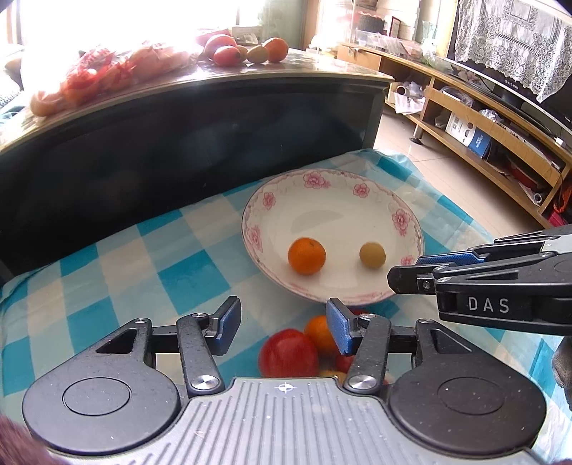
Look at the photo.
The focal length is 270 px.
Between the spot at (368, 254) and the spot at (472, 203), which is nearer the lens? the spot at (368, 254)
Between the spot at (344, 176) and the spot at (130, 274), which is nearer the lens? the spot at (130, 274)
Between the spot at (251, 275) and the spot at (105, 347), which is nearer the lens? the spot at (105, 347)
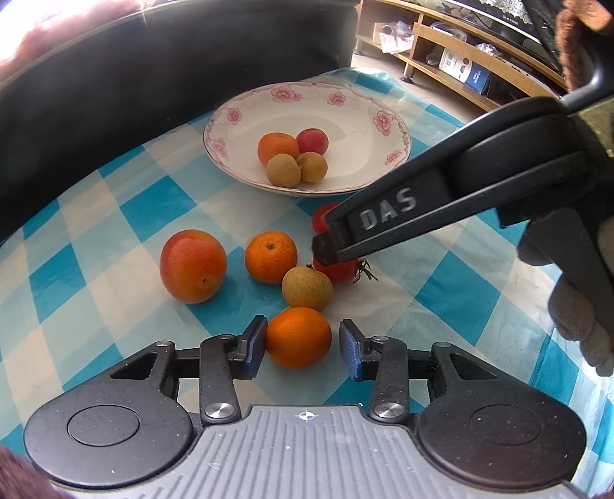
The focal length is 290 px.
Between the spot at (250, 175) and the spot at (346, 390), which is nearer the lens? the spot at (346, 390)
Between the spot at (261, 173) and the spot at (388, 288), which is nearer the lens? the spot at (388, 288)
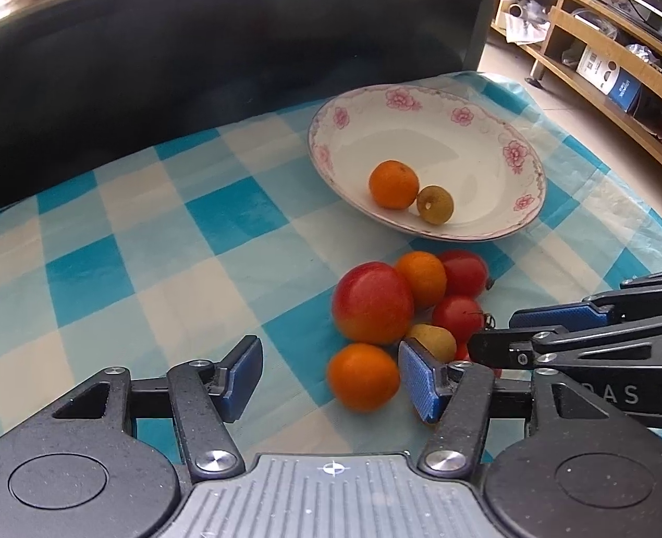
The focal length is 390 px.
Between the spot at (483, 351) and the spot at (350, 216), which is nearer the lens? the spot at (483, 351)
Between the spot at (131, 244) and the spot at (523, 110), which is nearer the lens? the spot at (131, 244)
